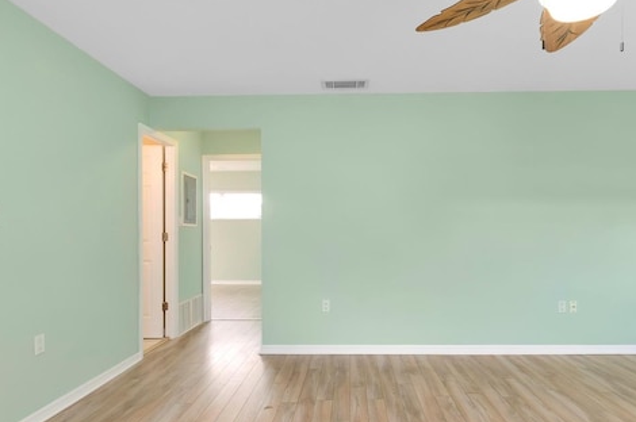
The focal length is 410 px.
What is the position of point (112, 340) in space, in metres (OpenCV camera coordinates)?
(-1.65, 1.05, 3.35)

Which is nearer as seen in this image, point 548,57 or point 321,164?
point 548,57

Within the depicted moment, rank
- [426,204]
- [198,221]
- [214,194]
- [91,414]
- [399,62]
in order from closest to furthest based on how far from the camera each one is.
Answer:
[91,414]
[399,62]
[426,204]
[198,221]
[214,194]

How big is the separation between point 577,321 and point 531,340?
461 mm

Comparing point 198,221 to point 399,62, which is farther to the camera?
point 198,221

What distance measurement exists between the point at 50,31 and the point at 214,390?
2.65 metres

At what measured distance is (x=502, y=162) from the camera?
3784 millimetres

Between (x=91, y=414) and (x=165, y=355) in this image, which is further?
(x=165, y=355)

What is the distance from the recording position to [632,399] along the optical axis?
262 cm

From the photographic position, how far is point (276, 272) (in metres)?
3.90

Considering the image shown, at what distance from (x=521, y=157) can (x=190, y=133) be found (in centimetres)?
368

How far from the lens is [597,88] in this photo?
3.67 m

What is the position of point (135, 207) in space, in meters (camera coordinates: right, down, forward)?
(-1.62, -0.02, 3.76)

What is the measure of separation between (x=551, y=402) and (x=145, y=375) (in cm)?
306

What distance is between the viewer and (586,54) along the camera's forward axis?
2.97m

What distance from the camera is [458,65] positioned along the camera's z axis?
3.22 metres

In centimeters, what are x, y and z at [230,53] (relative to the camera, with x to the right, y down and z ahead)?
(-63, -114, 306)

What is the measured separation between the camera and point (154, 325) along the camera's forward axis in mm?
4473

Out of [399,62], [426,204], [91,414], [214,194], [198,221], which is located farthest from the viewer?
[214,194]

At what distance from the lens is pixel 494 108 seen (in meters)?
3.81

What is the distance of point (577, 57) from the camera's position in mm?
3022

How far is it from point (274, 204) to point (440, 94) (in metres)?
1.89

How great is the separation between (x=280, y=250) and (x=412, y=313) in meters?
1.38
